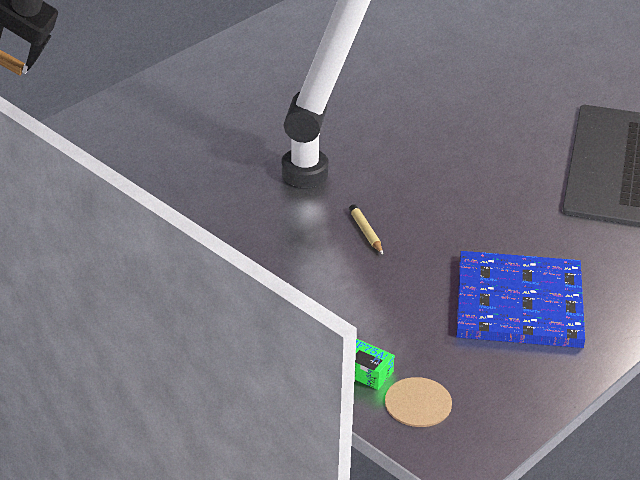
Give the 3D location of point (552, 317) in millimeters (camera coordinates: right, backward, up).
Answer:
(369, -2277, -123)

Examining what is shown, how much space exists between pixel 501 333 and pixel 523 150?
20.78 inches

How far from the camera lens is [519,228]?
2484 mm

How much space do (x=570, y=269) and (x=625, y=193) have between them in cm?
25.5

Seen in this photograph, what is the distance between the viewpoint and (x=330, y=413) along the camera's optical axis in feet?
5.178

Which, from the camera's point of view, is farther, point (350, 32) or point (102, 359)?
point (350, 32)

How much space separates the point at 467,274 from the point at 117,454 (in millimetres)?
668

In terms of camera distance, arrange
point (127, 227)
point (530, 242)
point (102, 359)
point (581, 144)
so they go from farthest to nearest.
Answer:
point (581, 144) → point (530, 242) → point (102, 359) → point (127, 227)

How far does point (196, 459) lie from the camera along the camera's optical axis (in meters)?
1.860

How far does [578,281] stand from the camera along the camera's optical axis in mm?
2346

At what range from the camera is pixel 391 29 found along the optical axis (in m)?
2.994

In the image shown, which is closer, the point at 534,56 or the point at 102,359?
the point at 102,359

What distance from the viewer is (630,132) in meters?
2.695

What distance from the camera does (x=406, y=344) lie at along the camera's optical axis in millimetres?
2252

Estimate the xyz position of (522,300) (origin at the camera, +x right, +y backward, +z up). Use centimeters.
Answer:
(32.5, -230.7, -9.7)

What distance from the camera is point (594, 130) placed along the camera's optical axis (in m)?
2.699

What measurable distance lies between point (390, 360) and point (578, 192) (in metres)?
0.579
